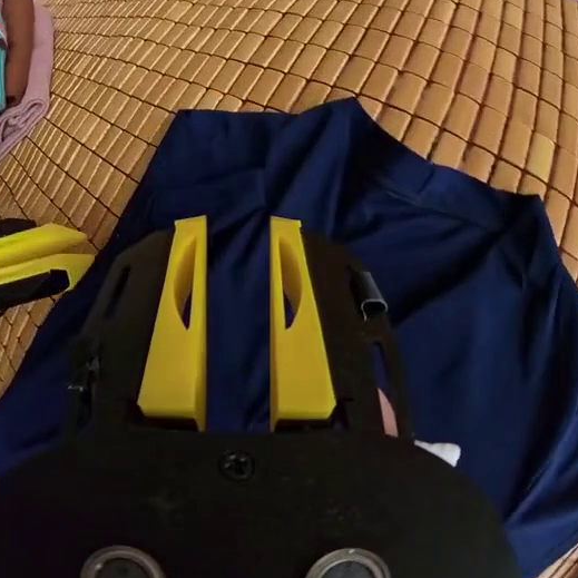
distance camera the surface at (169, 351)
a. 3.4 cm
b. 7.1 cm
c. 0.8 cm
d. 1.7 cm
b.
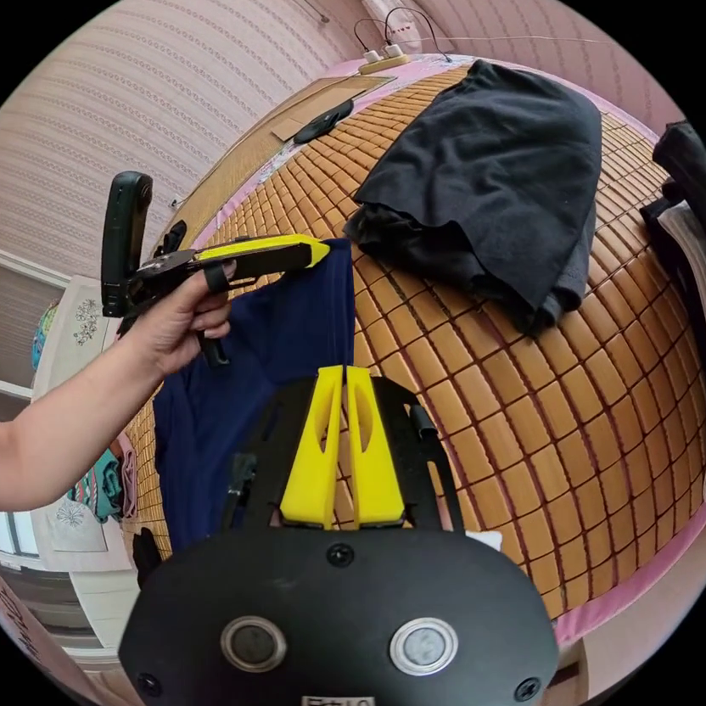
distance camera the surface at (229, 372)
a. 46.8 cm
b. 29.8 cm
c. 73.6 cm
b.
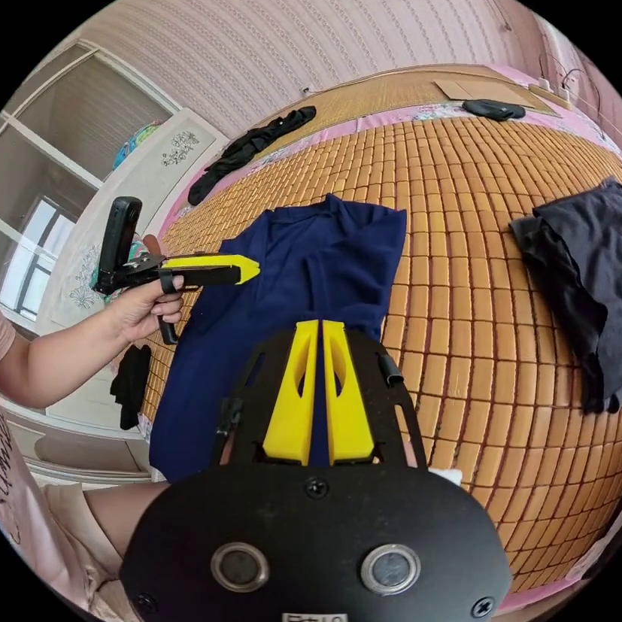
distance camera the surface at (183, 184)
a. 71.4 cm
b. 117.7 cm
b.
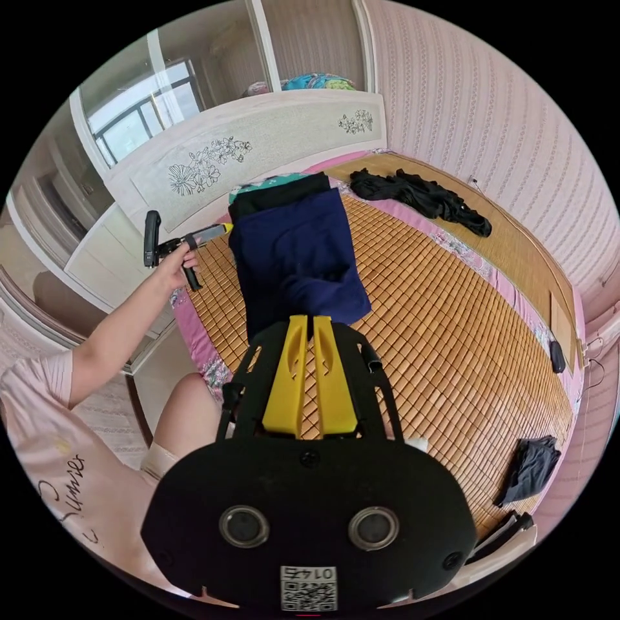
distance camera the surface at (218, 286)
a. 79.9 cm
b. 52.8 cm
b.
